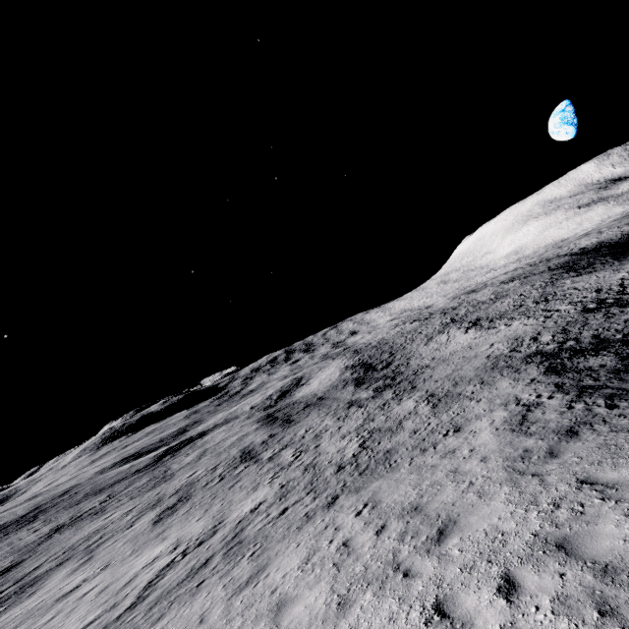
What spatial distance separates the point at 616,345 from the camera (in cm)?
1880

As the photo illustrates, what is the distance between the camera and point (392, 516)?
8836 mm

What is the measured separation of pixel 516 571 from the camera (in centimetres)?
487

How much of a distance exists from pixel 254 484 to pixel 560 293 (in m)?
46.1

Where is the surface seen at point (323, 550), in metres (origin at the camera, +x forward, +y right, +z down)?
(8.67, 0.26, 6.52)

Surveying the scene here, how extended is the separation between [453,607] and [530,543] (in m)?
1.78

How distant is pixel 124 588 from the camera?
13.5m

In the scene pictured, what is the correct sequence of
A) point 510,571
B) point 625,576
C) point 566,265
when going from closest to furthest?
point 625,576 → point 510,571 → point 566,265

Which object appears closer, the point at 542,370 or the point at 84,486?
the point at 542,370

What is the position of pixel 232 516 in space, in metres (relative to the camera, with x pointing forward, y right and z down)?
(16.39, -4.28, 10.53)

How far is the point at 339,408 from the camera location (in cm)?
3331

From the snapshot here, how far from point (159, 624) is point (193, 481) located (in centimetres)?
2247

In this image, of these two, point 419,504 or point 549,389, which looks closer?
point 419,504

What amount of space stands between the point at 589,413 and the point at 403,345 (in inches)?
1858

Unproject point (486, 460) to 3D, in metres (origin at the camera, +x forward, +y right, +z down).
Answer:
(9.84, 5.37, 4.57)

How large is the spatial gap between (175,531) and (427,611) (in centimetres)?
1871

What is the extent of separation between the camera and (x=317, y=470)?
1775cm

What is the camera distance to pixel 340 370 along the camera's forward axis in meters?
60.2

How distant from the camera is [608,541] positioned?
467cm

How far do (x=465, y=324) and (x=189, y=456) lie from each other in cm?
4629

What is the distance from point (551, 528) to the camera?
5.49 metres

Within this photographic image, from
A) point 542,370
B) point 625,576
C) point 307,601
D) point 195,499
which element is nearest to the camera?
point 625,576

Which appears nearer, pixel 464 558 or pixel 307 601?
pixel 464 558
